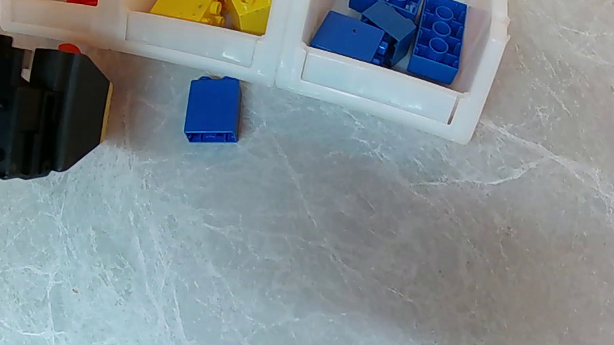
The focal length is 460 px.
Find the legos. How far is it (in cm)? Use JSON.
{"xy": [250, 3], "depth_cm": 27.1}
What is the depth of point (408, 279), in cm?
24.9
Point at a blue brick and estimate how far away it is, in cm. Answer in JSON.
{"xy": [212, 109], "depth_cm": 27.6}
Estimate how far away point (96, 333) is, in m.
0.24
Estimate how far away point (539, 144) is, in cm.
27.9
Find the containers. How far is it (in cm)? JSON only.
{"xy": [375, 88], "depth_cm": 25.1}
